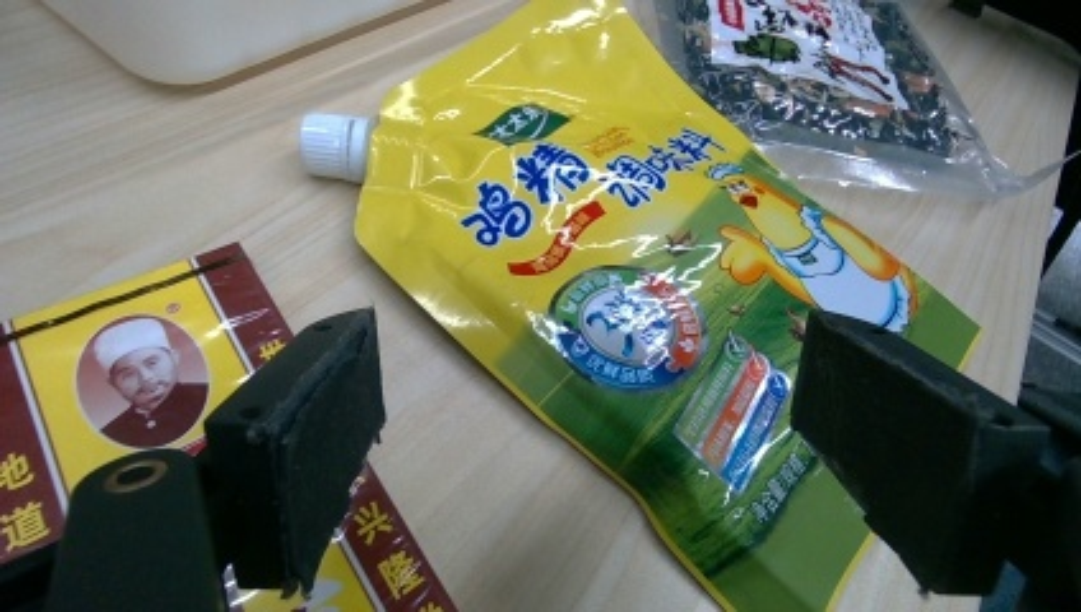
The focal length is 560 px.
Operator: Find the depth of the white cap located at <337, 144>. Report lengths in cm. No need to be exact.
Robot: 17 centimeters.
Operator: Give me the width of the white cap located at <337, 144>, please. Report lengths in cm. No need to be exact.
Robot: 2 centimeters.
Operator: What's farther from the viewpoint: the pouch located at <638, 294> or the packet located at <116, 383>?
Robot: The pouch.
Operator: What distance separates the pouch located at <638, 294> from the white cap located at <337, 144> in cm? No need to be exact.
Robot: 10 centimeters.
